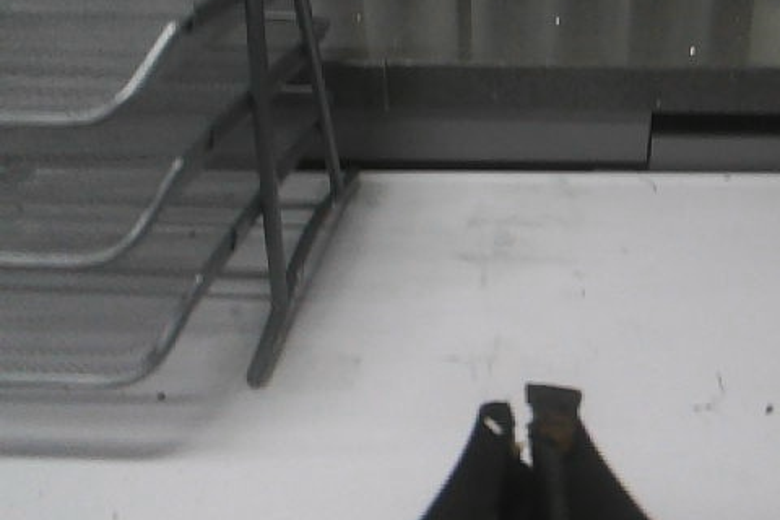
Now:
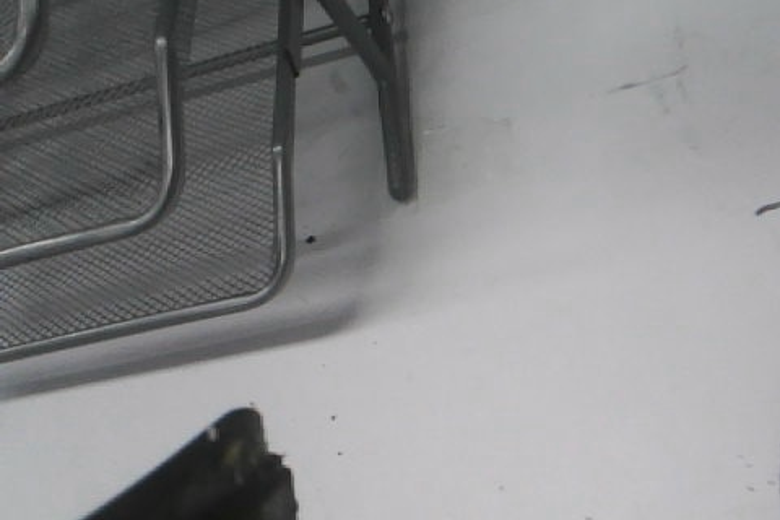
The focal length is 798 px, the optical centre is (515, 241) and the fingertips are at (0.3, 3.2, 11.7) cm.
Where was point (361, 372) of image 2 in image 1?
[158, 489]
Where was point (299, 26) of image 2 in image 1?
[234, 253]
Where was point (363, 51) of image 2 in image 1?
[276, 280]
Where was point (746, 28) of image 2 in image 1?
[542, 347]
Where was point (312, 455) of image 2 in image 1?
out of view
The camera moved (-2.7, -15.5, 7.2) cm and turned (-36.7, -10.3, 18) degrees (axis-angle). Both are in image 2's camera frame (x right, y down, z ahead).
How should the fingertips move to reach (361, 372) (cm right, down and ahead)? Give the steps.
In image 1: (158, 489)
Lens distortion: small
With the camera's turn undone = (158, 489) rotated by (36.7, 10.3, -18) degrees = (333, 39)
Disparity in y = 39 - 372 = -333 px
Pixels from centre = 39 - 241 = -202 px
Depth = (focal length * move down - pixels from centre * move ahead) / disparity = (798 * (-15.5) - (-202) * 7.2) / (-333) = (-12369 - (-1454.4)) / (-333) = -10914.6 / (-333) = 32.8 cm
Right of the camera = (x - centre x) * depth / focal length = (361 - 515) * 32.8 / 798 = -6.3 cm
Down from the camera = (y - centre y) * depth / focal length = (372 - 241) * 32.8 / 798 = 5.4 cm
From the fingertips = (right, down, depth) - fingertips = (-6.3, 5.4, 32.8) - (0.3, 3.2, 11.7) = (-6.6, 2.2, 21.1) cm
Between the fingers? no
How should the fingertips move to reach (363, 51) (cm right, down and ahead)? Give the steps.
In image 1: (276, 280)
Lens distortion: small
With the camera's turn undone = (276, 280) rotated by (36.7, 10.3, -18) degrees = (340, -210)
Disparity in y = -210 - 51 = -261 px
Pixels from centre = -210 - 241 = -451 px
Depth = (focal length * move down - pixels from centre * move ahead) / disparity = (798 * (-15.5) - (-451) * 7.2) / (-261) = (-12369 - (-3247.2)) / (-261) = -9121.8 / (-261) = 34.9 cm
Right of the camera = (x - centre x) * depth / focal length = (363 - 515) * 34.9 / 798 = -6.6 cm
Down from the camera = (y - centre y) * depth / focal length = (51 - 241) * 34.9 / 798 = -8.3 cm
From the fingertips = (right, down, depth) - fingertips = (-6.6, -8.3, 34.9) - (0.3, 3.2, 11.7) = (-6.9, -11.5, 23.2) cm
Between the fingers? no
